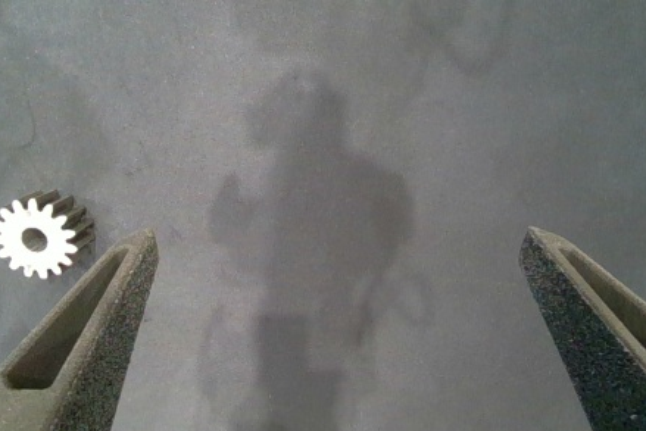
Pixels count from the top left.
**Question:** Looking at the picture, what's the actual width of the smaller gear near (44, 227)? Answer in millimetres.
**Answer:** 51 millimetres.

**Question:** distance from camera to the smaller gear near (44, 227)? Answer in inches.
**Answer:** 11.2 inches.

